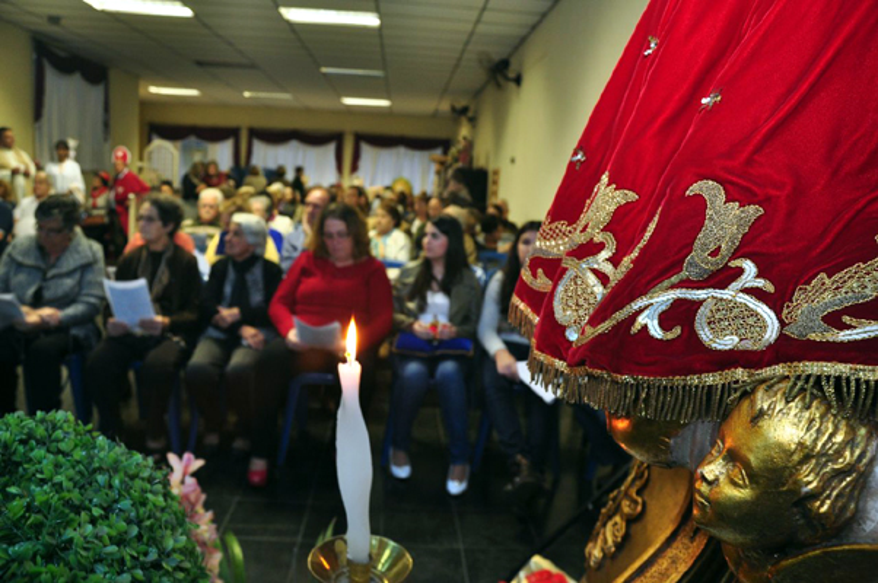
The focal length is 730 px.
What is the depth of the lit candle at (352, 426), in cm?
49.8
